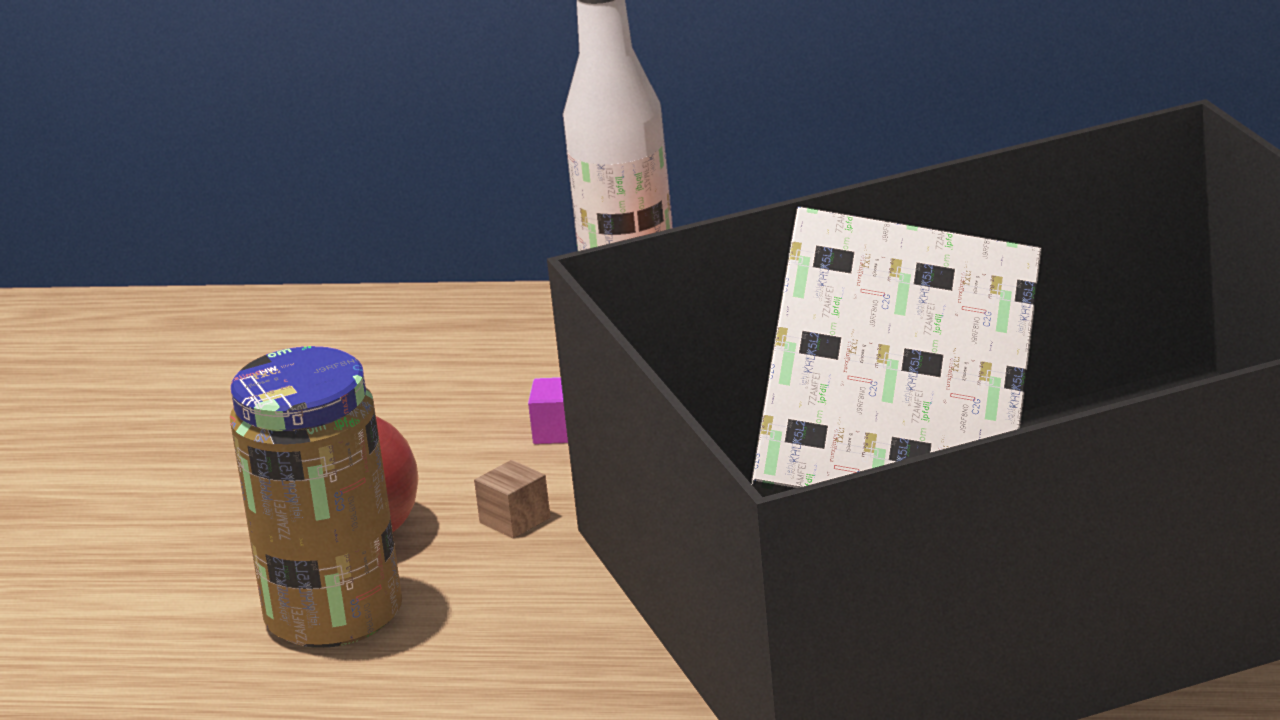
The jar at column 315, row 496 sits 173 cm from the camera.
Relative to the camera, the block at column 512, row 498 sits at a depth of 186 cm.
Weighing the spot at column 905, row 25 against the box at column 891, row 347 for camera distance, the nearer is the box at column 891, row 347.
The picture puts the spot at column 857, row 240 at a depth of 171 cm.
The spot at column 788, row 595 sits 156 cm from the camera.
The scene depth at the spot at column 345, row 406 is 172 cm.
